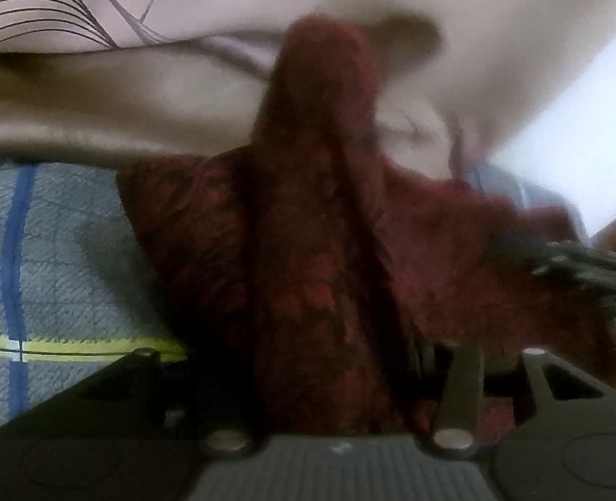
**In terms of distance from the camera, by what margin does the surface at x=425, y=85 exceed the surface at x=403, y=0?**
136 millimetres

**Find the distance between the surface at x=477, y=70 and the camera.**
337 millimetres

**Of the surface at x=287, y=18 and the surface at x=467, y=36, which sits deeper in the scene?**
the surface at x=467, y=36

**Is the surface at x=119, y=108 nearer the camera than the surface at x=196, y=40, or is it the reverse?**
the surface at x=119, y=108

